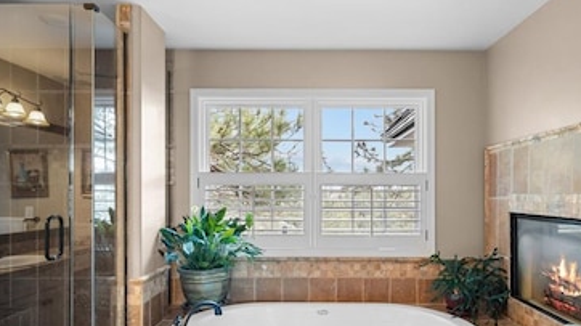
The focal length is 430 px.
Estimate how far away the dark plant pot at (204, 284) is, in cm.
260.4
